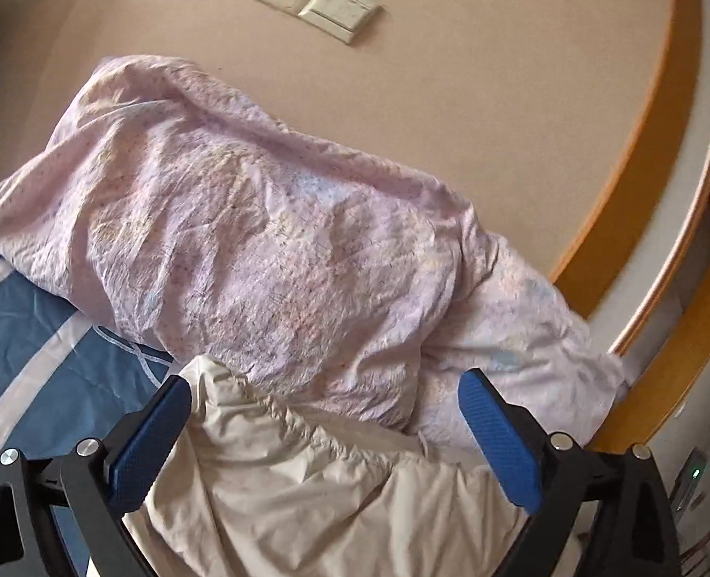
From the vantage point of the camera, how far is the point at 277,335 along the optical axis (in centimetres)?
31.1

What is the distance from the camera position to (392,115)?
41.5 centimetres

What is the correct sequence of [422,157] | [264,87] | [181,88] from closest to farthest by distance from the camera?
1. [181,88]
2. [264,87]
3. [422,157]

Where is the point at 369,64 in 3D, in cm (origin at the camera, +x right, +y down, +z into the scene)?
(2.7, -31.1, 38.1)

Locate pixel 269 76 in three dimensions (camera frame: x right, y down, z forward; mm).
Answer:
(-113, -296, 376)

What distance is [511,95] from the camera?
1.330 feet

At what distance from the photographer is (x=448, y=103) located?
411 millimetres

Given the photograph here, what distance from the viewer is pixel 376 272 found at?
361 millimetres

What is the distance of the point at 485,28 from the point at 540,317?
0.451m

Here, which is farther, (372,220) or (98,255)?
(372,220)

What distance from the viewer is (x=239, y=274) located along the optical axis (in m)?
0.303

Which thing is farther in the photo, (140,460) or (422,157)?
(422,157)

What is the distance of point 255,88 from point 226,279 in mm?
284

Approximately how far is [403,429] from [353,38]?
0.545 meters

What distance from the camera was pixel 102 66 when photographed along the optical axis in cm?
29.1

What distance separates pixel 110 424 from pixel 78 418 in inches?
1.24

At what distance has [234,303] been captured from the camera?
11.70 inches
